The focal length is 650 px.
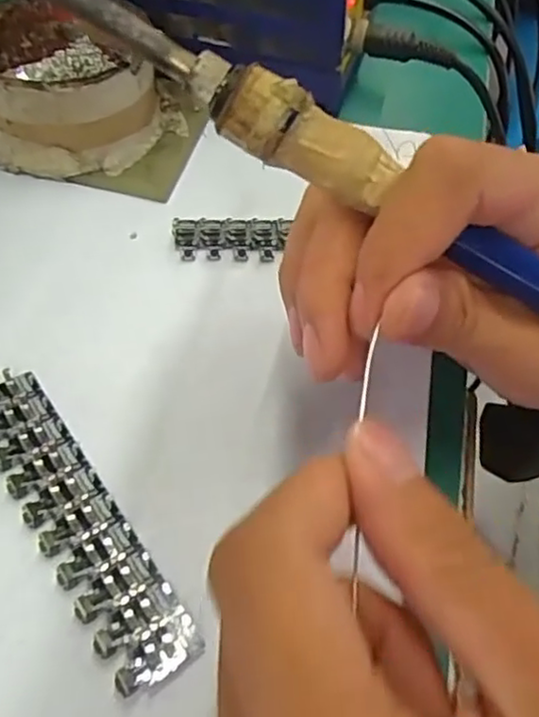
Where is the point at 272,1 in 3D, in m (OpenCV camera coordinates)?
(0.001, -0.165, 0.287)

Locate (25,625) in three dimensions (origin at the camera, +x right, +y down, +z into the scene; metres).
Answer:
(-0.066, 0.072, 0.190)

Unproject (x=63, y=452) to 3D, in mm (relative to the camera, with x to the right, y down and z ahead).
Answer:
(-66, 29, 217)

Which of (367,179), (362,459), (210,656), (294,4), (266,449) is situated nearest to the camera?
(362,459)

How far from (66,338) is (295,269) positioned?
0.102m

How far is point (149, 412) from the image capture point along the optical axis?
0.230 m

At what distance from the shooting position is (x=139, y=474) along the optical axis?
8.53 inches

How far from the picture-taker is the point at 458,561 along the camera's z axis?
5.15 inches

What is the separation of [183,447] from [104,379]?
0.129 ft

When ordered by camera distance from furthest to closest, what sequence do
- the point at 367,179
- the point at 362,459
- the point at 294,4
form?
the point at 294,4 → the point at 367,179 → the point at 362,459

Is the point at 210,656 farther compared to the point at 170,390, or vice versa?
the point at 170,390

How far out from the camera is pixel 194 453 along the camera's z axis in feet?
0.730

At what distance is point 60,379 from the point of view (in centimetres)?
23.4

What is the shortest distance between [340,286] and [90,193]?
15.9cm

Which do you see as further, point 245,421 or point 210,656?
point 245,421

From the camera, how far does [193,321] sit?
0.256m

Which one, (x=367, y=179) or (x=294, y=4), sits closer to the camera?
(x=367, y=179)

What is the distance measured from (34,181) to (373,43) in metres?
0.176

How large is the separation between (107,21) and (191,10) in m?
0.167

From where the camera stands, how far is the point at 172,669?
0.606ft

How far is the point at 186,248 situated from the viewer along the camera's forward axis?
27.0 centimetres

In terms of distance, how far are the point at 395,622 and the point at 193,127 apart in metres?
0.252

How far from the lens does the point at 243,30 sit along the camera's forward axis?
0.303 metres
